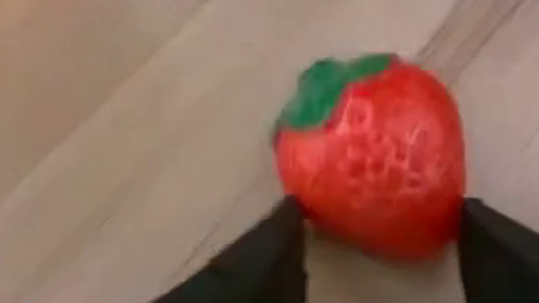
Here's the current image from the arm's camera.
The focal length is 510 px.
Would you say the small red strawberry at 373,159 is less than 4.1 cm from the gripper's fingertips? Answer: Yep
